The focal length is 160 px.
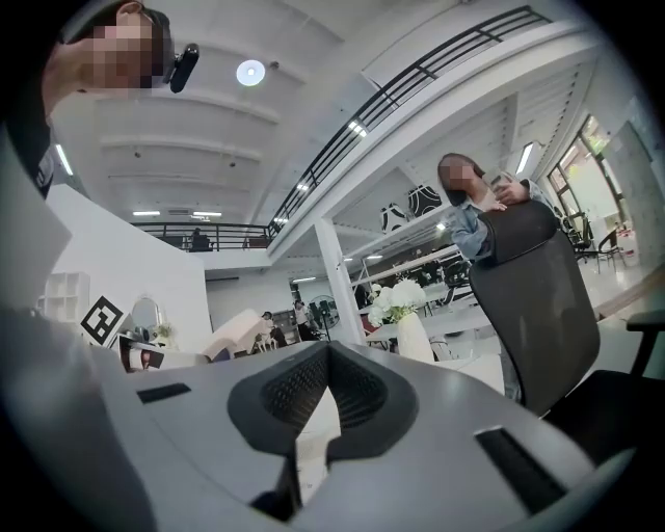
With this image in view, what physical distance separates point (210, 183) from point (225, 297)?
4469mm

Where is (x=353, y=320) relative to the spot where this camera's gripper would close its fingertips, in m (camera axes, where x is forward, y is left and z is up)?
(2.121, -0.351, -0.766)

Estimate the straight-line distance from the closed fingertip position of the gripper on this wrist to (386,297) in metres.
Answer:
0.246

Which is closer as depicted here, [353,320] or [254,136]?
[353,320]

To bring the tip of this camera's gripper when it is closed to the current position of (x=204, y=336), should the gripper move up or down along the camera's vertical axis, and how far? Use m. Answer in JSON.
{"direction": "down", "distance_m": 0.941}

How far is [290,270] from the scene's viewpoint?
5.473 meters

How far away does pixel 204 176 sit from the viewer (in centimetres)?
437.0

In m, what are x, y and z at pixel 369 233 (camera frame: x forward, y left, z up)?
(4.328, -1.104, 0.909)

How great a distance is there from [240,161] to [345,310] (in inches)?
233.59

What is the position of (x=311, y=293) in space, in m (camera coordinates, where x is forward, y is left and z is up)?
(5.532, 0.693, -1.017)

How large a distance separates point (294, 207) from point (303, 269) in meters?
2.503

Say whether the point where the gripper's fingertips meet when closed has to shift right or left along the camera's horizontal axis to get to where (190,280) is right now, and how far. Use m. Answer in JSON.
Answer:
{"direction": "left", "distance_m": 2.067}

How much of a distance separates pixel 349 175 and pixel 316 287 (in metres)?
4.337

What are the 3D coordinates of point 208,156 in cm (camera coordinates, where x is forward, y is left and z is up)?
(375.0, 402.5, 359.3)

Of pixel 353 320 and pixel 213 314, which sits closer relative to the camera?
pixel 353 320

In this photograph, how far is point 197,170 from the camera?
4045 millimetres

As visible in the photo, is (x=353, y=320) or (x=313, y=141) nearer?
(x=353, y=320)

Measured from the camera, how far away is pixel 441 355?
1095 mm

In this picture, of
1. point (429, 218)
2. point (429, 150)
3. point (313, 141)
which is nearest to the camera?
point (429, 218)

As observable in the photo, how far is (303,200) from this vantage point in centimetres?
342.3

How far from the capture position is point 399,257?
6.096 m

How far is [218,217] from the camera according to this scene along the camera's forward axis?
634.7cm

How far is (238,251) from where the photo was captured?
3.879m

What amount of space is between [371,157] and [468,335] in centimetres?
286.5

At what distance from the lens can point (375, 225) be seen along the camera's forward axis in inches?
164.04

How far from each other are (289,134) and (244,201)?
4.015 meters

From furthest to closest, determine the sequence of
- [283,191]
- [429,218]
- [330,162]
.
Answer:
[283,191] > [330,162] > [429,218]
